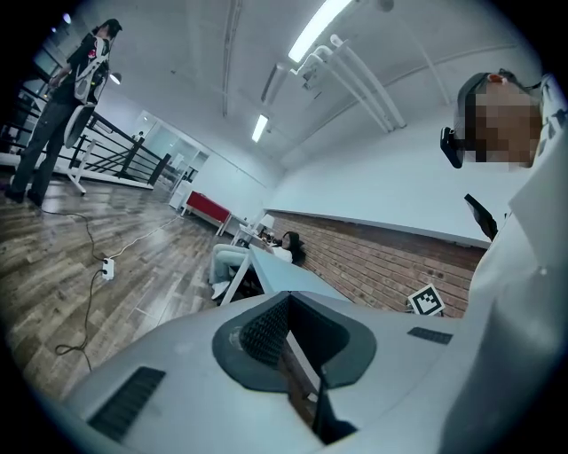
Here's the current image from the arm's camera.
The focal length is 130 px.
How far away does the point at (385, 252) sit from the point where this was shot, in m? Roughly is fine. 0.95 meters.
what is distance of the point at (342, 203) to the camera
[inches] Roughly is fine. 58 inches.
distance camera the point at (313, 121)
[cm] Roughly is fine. 229 centimeters.
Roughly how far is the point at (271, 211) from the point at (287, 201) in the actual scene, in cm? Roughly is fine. 115 centimeters.
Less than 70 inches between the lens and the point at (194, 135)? No.
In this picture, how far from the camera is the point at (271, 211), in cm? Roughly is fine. 400 centimeters.
